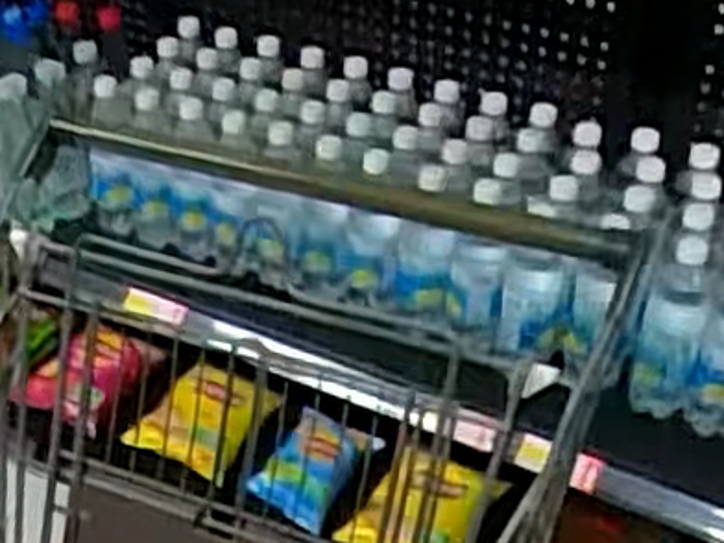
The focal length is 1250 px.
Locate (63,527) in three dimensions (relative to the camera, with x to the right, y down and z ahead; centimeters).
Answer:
(-25.0, 21.5, 101.7)

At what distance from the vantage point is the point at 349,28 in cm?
159.7

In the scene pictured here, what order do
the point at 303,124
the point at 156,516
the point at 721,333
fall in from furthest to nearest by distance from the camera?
the point at 303,124 → the point at 721,333 → the point at 156,516

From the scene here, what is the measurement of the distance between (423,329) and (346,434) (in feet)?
1.175

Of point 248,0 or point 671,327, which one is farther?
point 248,0

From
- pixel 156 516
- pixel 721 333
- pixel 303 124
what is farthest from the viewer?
pixel 303 124

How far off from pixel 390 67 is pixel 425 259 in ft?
1.049

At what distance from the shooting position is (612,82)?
1559 mm

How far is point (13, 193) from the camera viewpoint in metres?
1.597

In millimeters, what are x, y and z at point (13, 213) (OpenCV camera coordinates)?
(-456, -78, 1609)

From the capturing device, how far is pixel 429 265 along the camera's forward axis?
1.438m

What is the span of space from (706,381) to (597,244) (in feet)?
1.735

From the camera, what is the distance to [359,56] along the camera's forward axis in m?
1.630

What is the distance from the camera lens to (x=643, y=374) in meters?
1.420

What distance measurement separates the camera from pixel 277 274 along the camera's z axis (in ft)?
5.045

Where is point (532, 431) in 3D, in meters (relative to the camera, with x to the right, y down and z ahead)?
(0.187, 0.177, 1.391)

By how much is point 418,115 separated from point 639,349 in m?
0.394

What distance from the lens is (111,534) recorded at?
100.4cm

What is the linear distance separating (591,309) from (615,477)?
20.4cm

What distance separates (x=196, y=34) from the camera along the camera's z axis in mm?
1661

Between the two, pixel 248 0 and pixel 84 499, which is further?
pixel 248 0

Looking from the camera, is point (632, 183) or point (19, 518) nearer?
point (19, 518)

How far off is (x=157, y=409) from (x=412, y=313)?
463 mm
